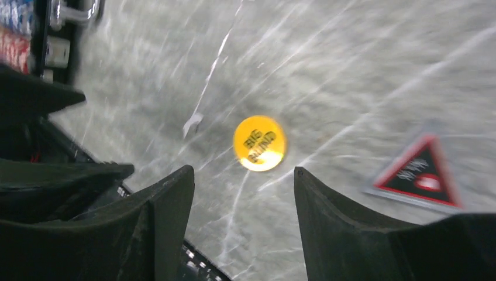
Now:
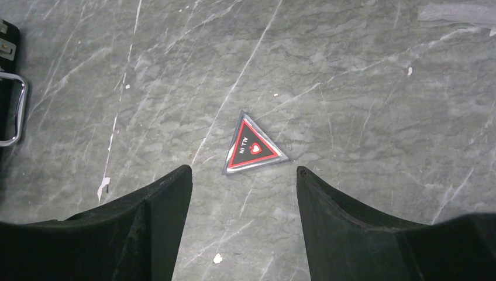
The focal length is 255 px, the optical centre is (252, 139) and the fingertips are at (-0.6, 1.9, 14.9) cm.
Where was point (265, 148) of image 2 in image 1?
[444, 189]
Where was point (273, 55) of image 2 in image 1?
out of view
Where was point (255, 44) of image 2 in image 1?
out of view
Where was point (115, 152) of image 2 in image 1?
[216, 86]
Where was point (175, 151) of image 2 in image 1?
[300, 123]
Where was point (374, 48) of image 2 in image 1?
out of view
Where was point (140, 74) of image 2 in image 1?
out of view
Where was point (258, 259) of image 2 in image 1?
out of view
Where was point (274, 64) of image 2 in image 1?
out of view
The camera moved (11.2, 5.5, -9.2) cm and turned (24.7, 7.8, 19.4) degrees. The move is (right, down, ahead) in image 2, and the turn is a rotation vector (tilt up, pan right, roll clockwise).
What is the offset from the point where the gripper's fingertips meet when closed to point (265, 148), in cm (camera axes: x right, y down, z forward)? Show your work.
Match in image 1: (444, 189)
Lens distortion: small
With the camera's turn undone = (444, 189) rotated by (-24.7, -7.8, -19.4) degrees = (439, 238)
Shift in x = 439 - 265 = 174 px
Pixels from centre = 439 - 252 = 187 px
Depth = (focal length × move right - pixels from centre × move ahead) / shift = (255 × 11.2 - 187 × (-9.2)) / 174 = (2856 - (-1720.4)) / 174 = 4576.4 / 174 = 26.3 cm
Right of the camera = (x - centre x) × depth / focal length = (265 - 252) × 26.3 / 255 = 1.3 cm
Down from the camera = (y - centre y) × depth / focal length = (148 - 139) × 26.3 / 255 = 0.9 cm
From the fingertips = (right, down, depth) - fingertips = (1.3, 0.9, 26.3) - (-0.6, 1.9, 14.9) = (1.9, -1.0, 11.4) cm
Between the fingers? no
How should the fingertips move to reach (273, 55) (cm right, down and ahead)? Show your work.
Match in image 1: out of view, so can't triangulate
Estimated depth ≈ 28.1 cm
Right of the camera = (x - centre x) × depth / focal length = (273 - 252) × 28.1 / 255 = 2.3 cm
Down from the camera = (y - centre y) × depth / focal length = (55 - 139) × 28.1 / 255 = -9.3 cm
From the fingertips = (right, down, depth) - fingertips = (2.3, -9.3, 28.1) - (-0.6, 1.9, 14.9) = (2.9, -11.2, 13.2) cm
Between the fingers? no
